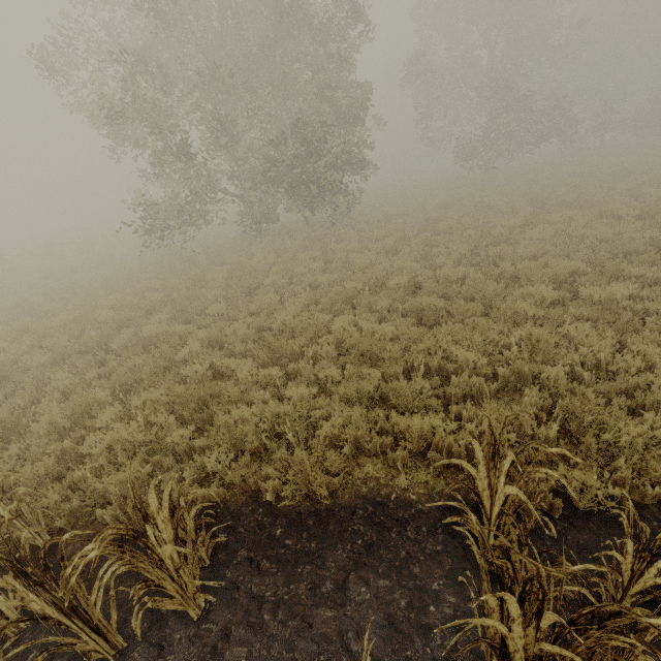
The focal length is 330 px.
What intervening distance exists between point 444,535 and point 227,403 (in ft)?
12.6

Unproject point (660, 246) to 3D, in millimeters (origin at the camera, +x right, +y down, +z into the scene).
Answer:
(8424, -2149, 8438)

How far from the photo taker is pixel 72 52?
648 inches

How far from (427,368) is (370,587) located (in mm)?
3673

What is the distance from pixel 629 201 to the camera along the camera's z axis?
12469 mm

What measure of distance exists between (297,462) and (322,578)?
117 cm

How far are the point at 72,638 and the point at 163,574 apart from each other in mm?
930

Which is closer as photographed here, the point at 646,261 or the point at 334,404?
the point at 334,404

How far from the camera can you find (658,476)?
372cm

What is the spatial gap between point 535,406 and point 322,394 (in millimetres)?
3165

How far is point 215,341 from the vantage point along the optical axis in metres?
8.42

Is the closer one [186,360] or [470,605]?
[470,605]

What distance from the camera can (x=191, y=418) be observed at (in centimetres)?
574

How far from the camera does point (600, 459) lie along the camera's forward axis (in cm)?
365

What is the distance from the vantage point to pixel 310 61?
1602 cm

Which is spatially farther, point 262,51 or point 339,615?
point 262,51

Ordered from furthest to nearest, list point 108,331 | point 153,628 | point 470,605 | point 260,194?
point 260,194 > point 108,331 > point 153,628 > point 470,605

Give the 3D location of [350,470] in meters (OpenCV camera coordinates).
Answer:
(0.27, 1.89, 4.47)

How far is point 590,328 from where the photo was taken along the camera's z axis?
226 inches

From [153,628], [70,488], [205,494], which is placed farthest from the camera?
[70,488]

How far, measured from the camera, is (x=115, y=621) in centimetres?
298

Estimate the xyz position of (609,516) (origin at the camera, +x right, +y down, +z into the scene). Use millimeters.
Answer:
(2909, 1941, 3441)

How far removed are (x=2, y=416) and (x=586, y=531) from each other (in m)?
8.89
